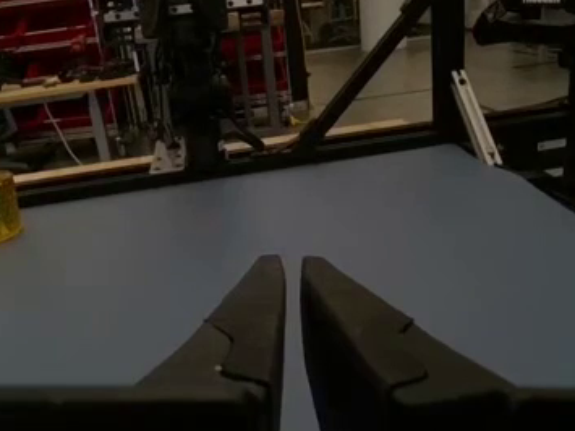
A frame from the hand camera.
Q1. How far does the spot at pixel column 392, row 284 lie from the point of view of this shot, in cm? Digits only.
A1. 44.8

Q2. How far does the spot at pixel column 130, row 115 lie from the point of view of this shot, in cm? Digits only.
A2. 361.8

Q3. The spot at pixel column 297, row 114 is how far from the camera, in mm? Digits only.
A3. 4343

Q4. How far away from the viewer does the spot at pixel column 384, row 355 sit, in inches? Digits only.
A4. 2.6

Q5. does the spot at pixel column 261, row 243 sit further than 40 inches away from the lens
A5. no

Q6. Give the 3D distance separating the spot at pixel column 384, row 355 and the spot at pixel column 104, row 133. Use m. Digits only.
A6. 3.159

